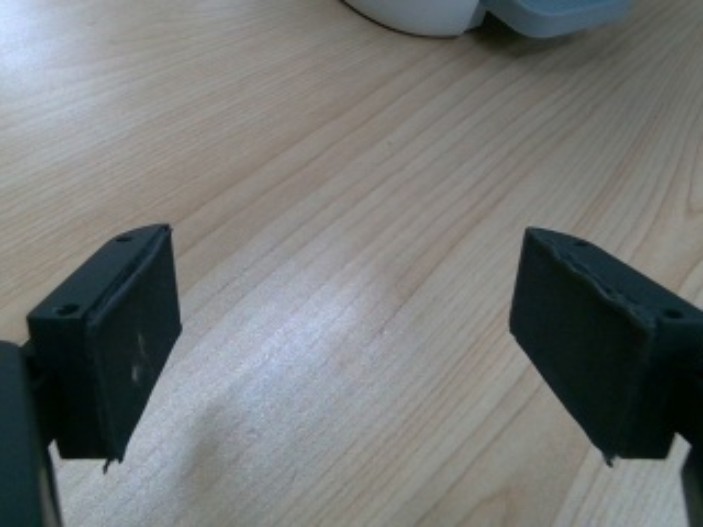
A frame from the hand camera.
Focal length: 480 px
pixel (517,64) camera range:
24.0 cm.
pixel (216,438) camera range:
12.8 cm.
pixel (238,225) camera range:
16.7 cm.
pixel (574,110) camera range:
22.7 cm.
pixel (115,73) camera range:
20.1 cm.
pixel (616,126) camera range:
22.4 cm.
